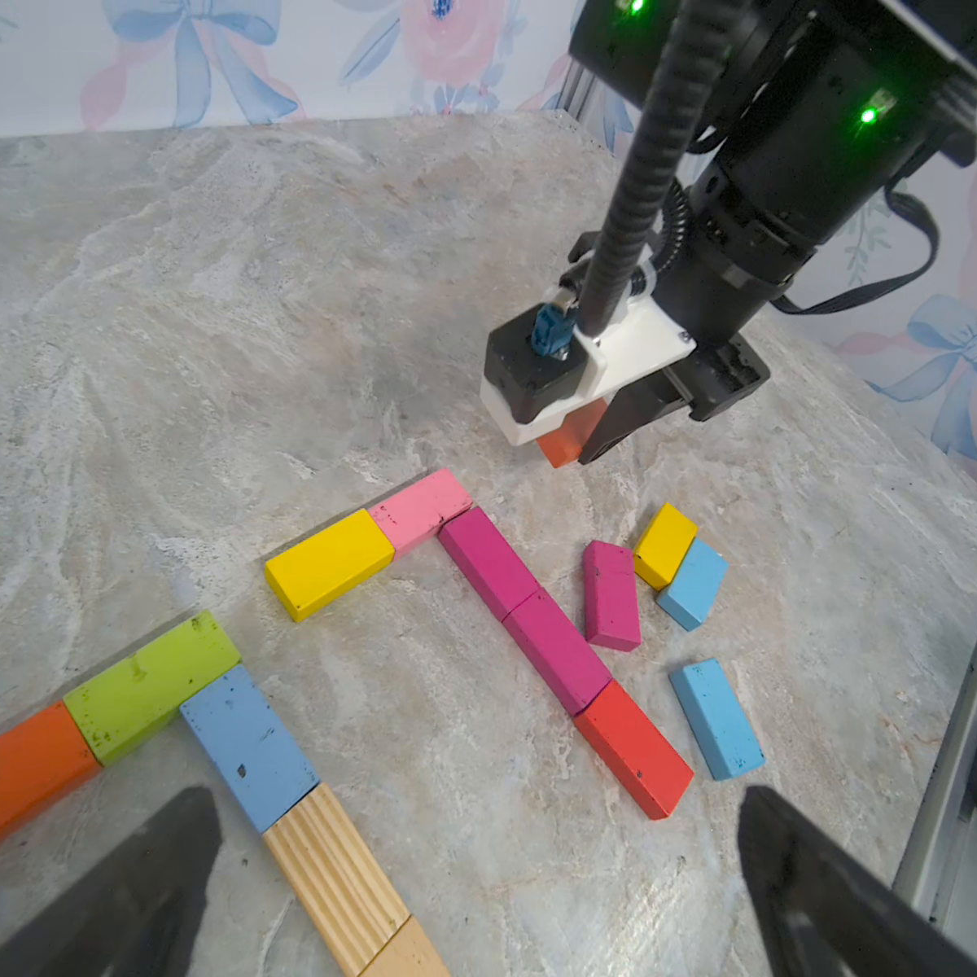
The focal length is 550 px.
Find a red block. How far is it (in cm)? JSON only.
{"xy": [614, 724], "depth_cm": 28.7}
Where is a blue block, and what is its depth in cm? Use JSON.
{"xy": [256, 755], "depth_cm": 22.8}
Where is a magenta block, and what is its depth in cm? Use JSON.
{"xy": [614, 628], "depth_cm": 31.8}
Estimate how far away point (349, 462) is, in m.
0.337
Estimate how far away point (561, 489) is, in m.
0.382
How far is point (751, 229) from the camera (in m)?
0.217
